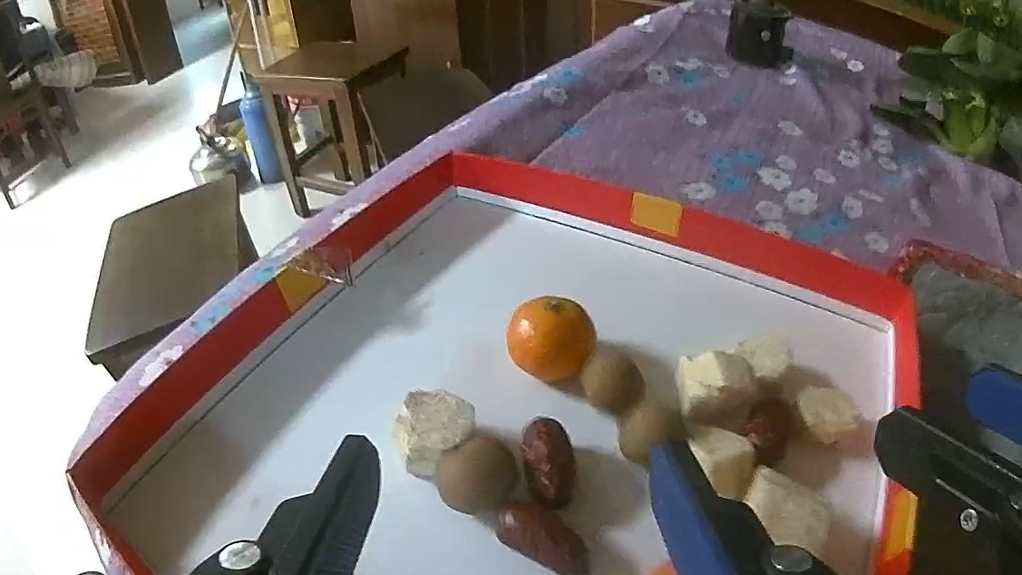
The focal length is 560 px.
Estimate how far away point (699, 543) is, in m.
0.09
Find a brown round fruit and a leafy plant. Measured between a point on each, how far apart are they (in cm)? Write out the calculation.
Brown round fruit: pixel (476, 475), depth ≈ 16.1 cm
Leafy plant: pixel (960, 119), depth ≈ 34.7 cm
Difference in the image plane ≈ 45.7 cm
Depth difference = 34.7 - 16.1 = 18.6 cm
Total distance = sqrt(difference in the image plane^2 + depth difference^2) = sqrt(45.7^2 + 18.6^2) = 49.3 cm
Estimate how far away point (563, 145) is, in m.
0.37
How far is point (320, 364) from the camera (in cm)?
22.5
